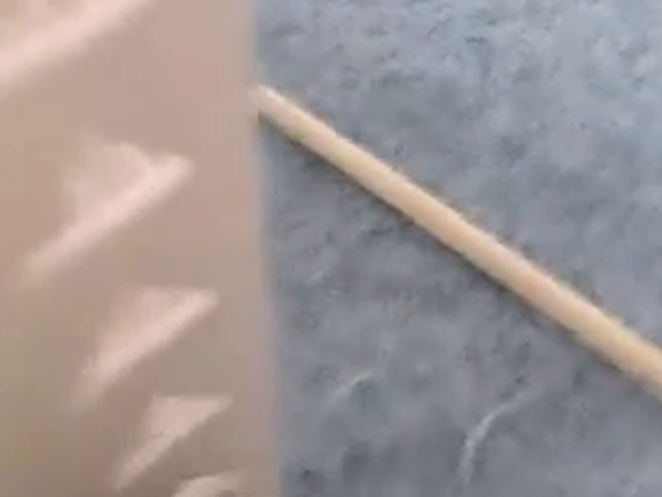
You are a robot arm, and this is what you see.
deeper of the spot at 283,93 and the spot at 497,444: the spot at 283,93
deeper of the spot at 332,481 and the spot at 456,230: the spot at 456,230
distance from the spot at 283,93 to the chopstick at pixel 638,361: 9.6 centimeters
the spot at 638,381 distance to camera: 20.1 centimeters
